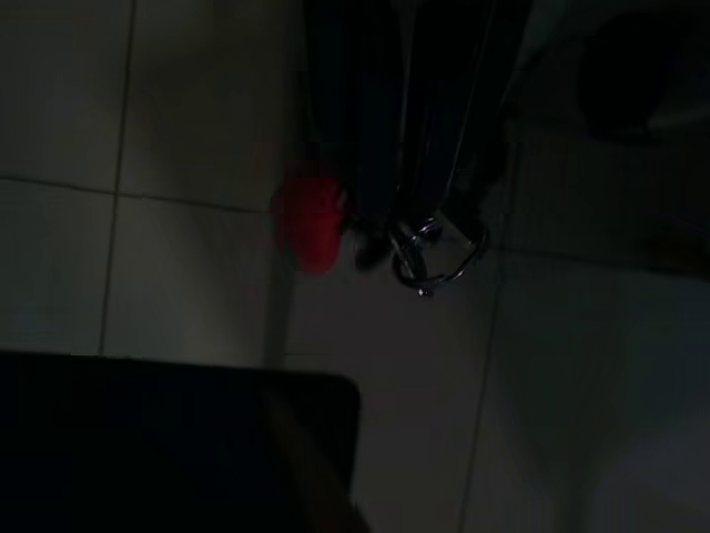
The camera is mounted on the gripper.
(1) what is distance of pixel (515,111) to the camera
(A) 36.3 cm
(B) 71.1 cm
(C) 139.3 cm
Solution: (B)
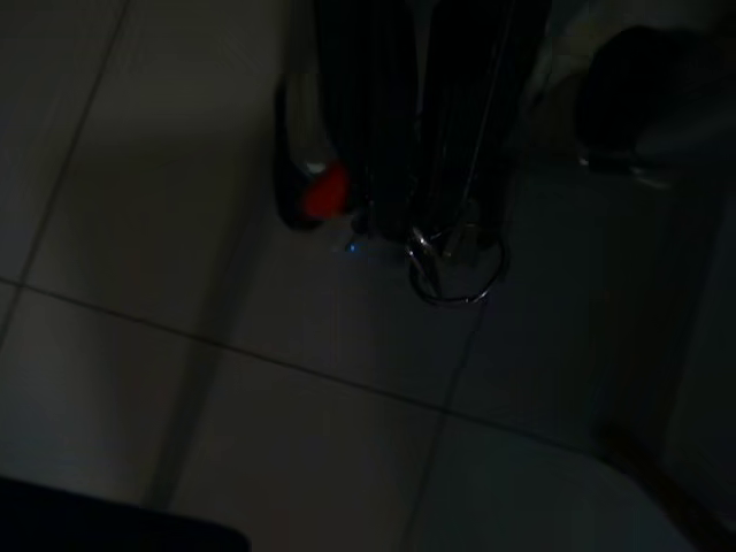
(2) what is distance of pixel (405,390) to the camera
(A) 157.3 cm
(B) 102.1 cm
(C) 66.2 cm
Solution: (C)
